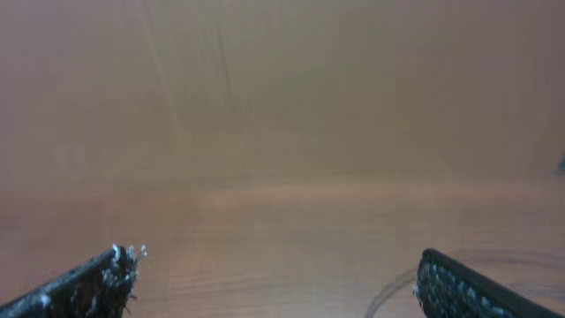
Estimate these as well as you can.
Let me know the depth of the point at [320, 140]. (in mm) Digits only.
621
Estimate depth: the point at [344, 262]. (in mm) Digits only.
491
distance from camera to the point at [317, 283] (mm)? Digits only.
466
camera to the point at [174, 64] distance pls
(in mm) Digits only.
563
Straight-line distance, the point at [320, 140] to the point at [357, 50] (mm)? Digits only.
195
